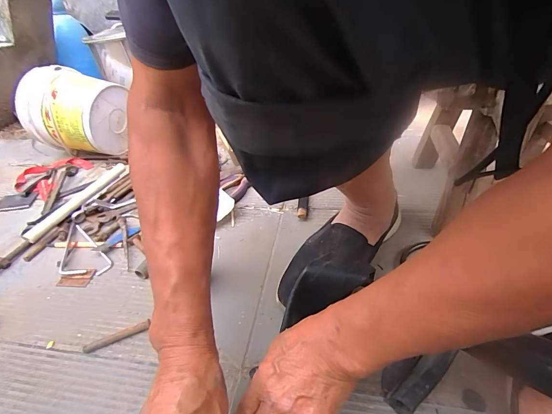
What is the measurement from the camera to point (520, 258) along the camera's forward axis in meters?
0.14

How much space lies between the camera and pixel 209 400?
0.24m

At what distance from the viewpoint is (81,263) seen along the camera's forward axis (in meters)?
0.51

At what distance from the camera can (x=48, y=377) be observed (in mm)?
374

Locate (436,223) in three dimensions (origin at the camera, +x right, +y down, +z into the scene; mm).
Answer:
(256, 27, 481)

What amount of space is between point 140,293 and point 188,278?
0.770 feet

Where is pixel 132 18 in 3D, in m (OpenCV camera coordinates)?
(-0.109, -0.143, 0.233)

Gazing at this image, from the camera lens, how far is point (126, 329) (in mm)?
414

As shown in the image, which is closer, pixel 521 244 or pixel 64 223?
pixel 521 244

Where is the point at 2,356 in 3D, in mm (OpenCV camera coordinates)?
(-343, 188, 396)

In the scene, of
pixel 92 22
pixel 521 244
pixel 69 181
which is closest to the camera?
pixel 521 244

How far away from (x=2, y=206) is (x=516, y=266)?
33.78 inches

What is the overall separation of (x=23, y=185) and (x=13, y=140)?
324mm

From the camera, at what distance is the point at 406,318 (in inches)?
7.55

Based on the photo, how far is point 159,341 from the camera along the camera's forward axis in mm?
263

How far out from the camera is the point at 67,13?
103.0 cm

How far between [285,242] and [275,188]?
0.30 metres

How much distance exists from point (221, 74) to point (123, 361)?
381mm

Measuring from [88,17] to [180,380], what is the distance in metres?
1.29

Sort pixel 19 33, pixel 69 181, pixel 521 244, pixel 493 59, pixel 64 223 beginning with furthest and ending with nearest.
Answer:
pixel 19 33
pixel 69 181
pixel 64 223
pixel 493 59
pixel 521 244

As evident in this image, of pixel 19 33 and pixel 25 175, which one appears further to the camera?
pixel 19 33

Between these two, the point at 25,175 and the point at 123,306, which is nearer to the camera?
the point at 123,306

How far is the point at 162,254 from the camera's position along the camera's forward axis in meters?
0.28
